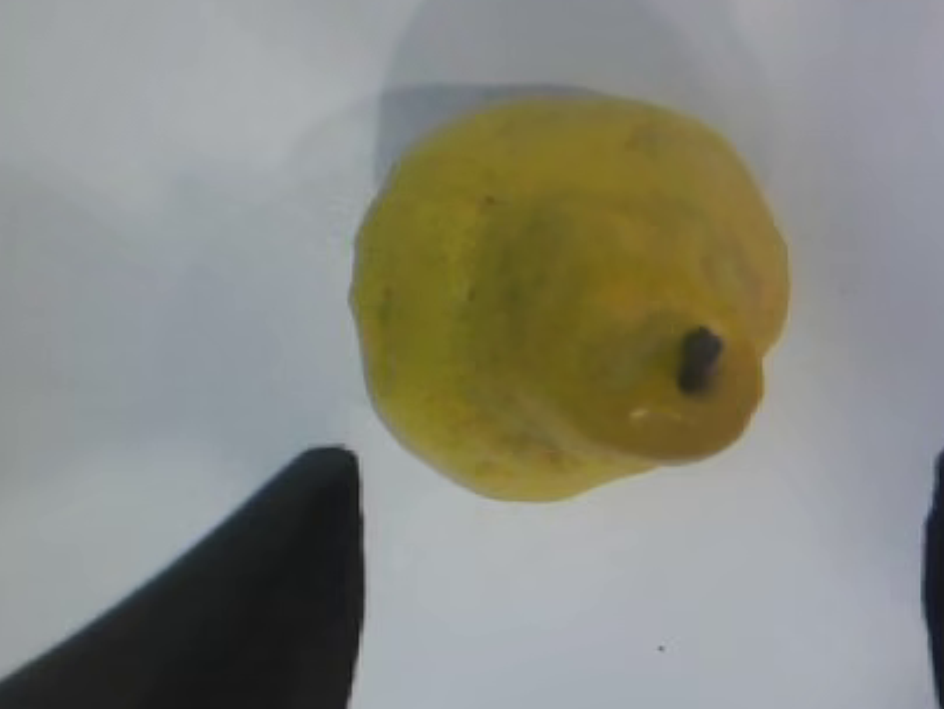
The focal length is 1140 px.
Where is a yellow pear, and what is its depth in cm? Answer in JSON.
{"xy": [569, 297], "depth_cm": 15.1}
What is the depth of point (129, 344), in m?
0.23
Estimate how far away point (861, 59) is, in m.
0.22
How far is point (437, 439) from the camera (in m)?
0.18
